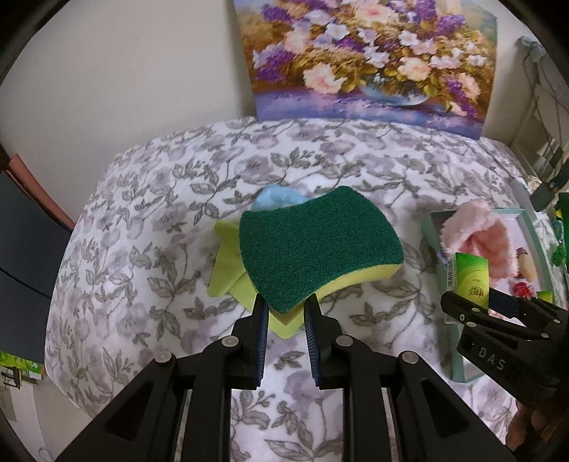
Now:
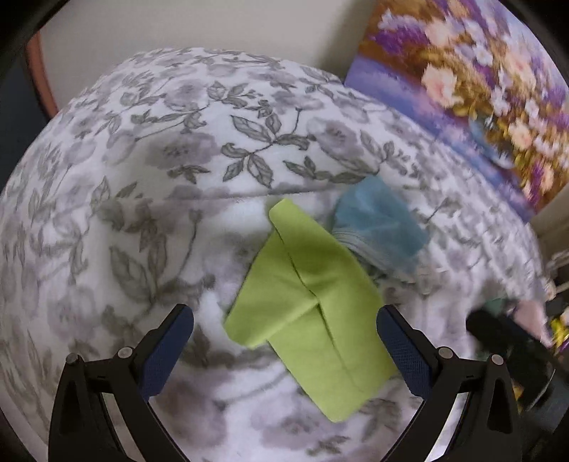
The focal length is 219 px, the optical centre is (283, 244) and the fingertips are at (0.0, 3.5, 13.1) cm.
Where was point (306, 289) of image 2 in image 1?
[242, 260]
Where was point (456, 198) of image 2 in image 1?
[360, 159]
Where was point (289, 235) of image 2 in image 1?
[227, 237]
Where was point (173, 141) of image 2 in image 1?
[163, 214]
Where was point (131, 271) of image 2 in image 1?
[161, 285]
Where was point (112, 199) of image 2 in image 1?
[141, 254]
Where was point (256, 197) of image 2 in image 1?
[210, 225]
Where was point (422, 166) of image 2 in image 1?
[326, 151]
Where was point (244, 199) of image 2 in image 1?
[205, 229]
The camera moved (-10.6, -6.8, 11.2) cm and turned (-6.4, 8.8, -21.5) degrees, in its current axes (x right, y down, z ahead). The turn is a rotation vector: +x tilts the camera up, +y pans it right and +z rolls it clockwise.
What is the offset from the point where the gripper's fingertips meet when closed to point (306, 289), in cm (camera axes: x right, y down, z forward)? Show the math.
Match in image 1: (242, 260)
Lens distortion: small
With the camera's turn undone = (242, 260) rotated by (6.4, -8.8, 21.5) degrees = (208, 213)
Shift in x = 208 - 306 = -98 px
Pixels from centre = 208 - 283 = -75 px
Depth = (focal length × move right - pixels from centre × move ahead) / shift = (219 × (-10.6) - (-75) × 11.2) / (-98) = (-2321.4 - (-840)) / (-98) = -1481.4 / (-98) = 15.1 cm
Right of the camera = (x - centre x) × depth / focal length = (306 - 283) × 15.1 / 219 = 1.6 cm
Down from the camera = (y - centre y) × depth / focal length = (289 - 244) × 15.1 / 219 = 3.1 cm
From the fingertips = (right, down, depth) - fingertips = (1.6, 3.1, 15.1) - (0.0, 3.5, 13.1) = (1.6, -0.4, 2.0) cm
Between the fingers? no
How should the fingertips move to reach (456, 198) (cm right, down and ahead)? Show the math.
Match in image 1: (360, 159)
Lens distortion: too large to triangulate
Depth by eye ≈ 21.5 cm
Right of the camera ≈ 22.7 cm
Down from the camera ≈ -5.9 cm
From the fingertips = (right, down, depth) - fingertips = (22.7, -5.9, 21.5) - (0.0, 3.5, 13.1) = (22.7, -9.4, 8.4) cm
Between the fingers? no
